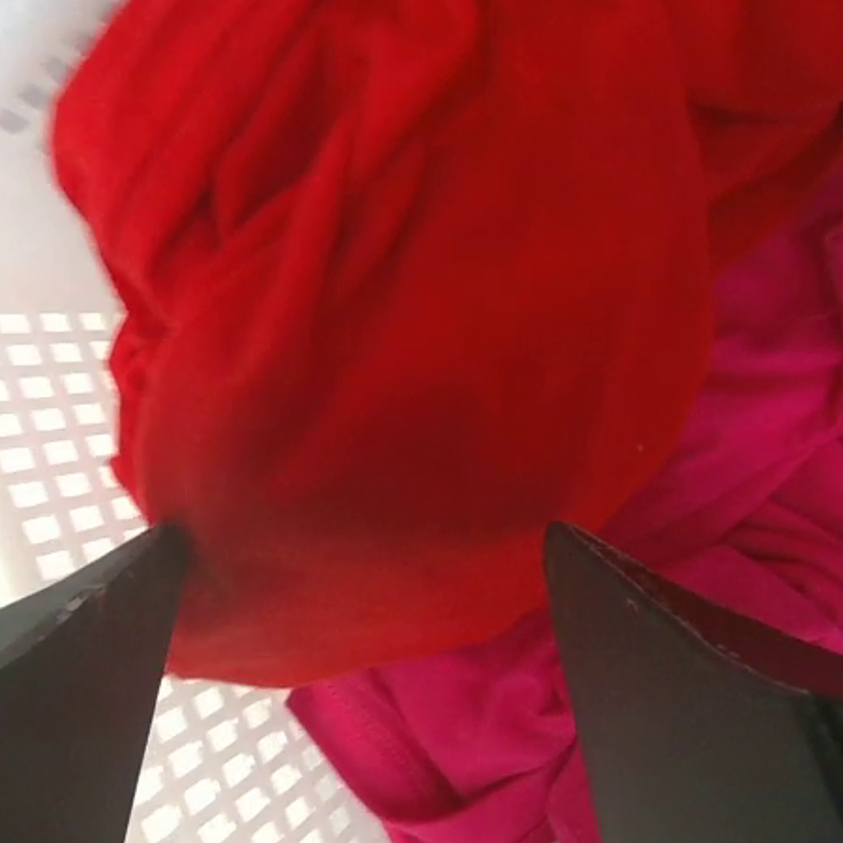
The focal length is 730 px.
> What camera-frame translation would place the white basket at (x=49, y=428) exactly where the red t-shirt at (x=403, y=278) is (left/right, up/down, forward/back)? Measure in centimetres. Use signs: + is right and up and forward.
9.7, 2.4, -7.6
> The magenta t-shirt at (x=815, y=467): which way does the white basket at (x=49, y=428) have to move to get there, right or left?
right
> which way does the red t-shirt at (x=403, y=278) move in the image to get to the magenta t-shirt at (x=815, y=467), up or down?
down
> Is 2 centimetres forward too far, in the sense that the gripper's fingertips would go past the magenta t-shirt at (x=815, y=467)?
No.
